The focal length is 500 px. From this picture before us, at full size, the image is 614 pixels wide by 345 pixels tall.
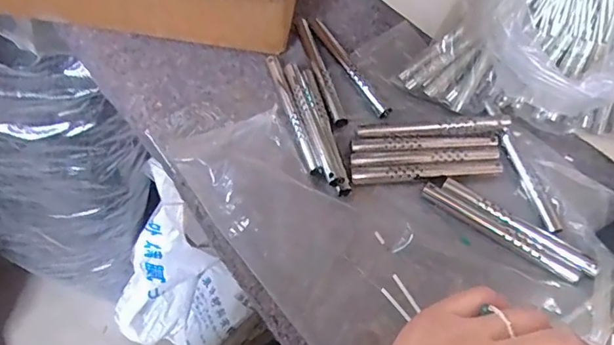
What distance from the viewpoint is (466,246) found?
337 millimetres

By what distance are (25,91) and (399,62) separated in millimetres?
414

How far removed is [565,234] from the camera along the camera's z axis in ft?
1.11

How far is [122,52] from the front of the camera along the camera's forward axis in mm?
405

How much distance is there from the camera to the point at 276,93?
1.276 ft

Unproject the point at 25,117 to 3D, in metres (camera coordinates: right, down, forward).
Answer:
(-0.326, -0.063, 0.579)

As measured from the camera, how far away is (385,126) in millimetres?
375

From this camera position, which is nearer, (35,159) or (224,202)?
(224,202)

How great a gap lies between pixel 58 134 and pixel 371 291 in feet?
1.53

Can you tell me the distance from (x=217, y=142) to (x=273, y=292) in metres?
0.11

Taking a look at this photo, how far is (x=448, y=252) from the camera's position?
0.33m

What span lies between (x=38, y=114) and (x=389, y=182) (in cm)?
43.8

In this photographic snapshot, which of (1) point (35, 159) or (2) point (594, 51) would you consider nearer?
(2) point (594, 51)

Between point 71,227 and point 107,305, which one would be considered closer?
point 71,227

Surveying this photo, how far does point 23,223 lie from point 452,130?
26.49 inches

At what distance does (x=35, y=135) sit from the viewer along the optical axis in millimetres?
595

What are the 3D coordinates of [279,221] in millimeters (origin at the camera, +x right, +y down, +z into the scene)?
(-18, 32, 327)

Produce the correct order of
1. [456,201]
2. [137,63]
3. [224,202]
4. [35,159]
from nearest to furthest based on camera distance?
[224,202] → [456,201] → [137,63] → [35,159]

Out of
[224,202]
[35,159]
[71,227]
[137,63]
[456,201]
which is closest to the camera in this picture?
[224,202]

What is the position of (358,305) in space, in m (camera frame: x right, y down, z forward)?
(0.031, 0.080, 0.301)

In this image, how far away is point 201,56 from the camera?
16.19 inches

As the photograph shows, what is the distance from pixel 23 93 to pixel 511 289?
1.715ft

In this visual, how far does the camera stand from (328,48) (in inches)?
16.24
